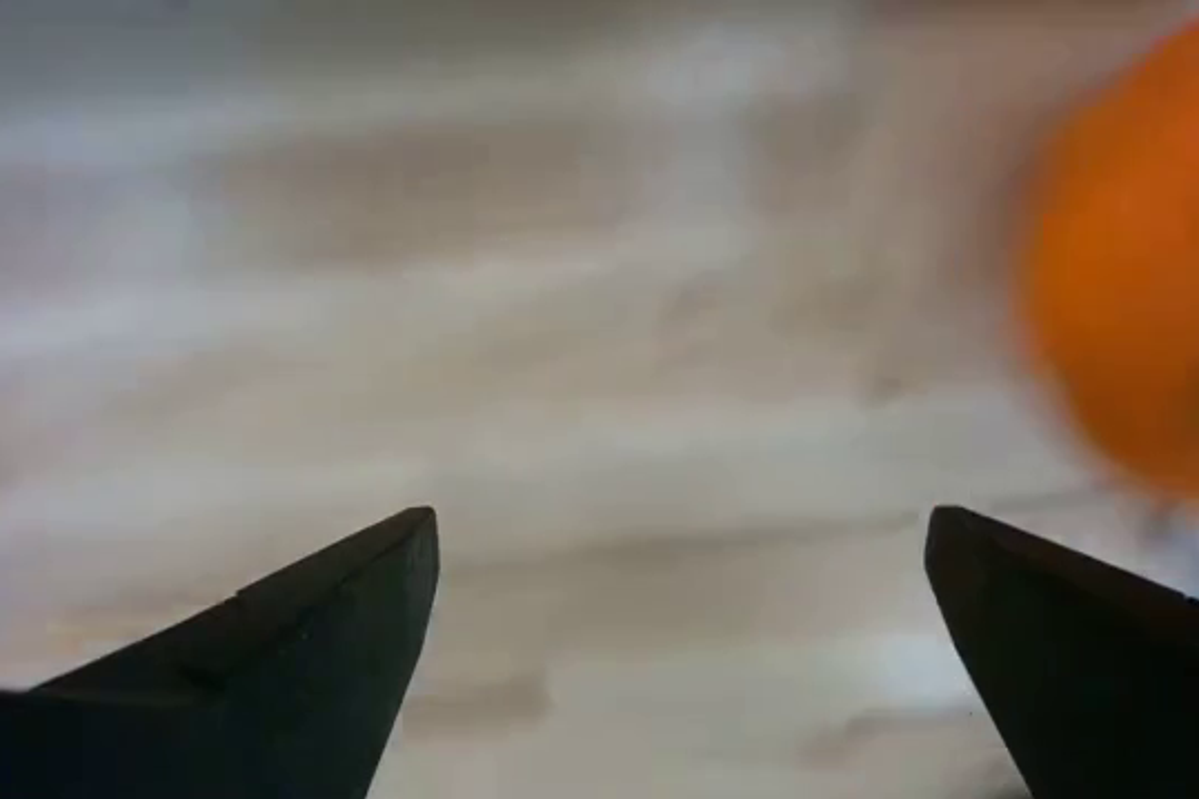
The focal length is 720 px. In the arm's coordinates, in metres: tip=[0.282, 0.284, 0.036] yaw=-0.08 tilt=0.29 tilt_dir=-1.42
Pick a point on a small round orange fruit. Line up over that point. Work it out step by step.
Small round orange fruit: pixel (1177, 245)
Going straight down, the gripper lands at: (657, 366)
Gap right in the picture ≈ 0.100 m
Gap up in the picture ≈ 0.023 m
Picture right, in the arm's axes = (cos(yaw), sin(yaw)) = (cos(-0.08), sin(-0.08)) = (0.997, -0.080)
Picture up, in the arm's axes = (-sin(yaw), cos(yaw)) = (0.080, 0.997)
Move = gap right * picture right + gap up * picture up = 0.100 * (0.997, -0.080) + 0.023 * (0.080, 0.997) = (0.102, 0.015) m
New position = tip + move = (0.282, 0.284) + (0.102, 0.015) = (0.384, 0.299) m
Distance to move = sqrt(0.102^2 + 0.015^2) = 0.103 m
Lined up to begin with (within 0.02 m)? 0.103 >= 0.02, so no
